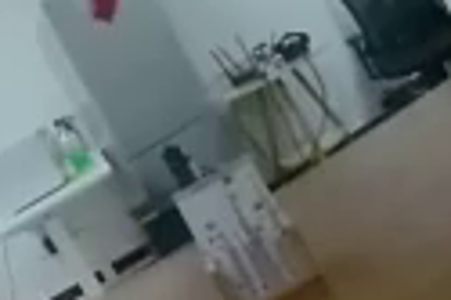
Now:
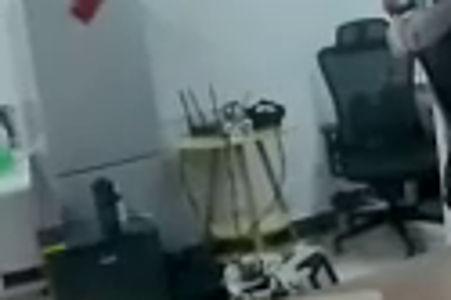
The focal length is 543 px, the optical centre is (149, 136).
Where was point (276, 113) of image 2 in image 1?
[301, 41]
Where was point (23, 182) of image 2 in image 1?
[102, 174]
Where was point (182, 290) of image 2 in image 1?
hidden
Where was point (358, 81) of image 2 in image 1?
out of view
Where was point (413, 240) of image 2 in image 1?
out of view
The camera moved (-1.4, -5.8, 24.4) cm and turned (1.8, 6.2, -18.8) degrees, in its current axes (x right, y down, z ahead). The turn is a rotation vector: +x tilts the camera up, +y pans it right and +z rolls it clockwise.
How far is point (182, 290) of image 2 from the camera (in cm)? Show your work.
In image 1: hidden, so can't triangulate
Estimated depth ≈ 209.1 cm
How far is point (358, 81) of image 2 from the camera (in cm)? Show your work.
In image 1: out of view, so can't triangulate
Estimated depth ≈ 273.1 cm
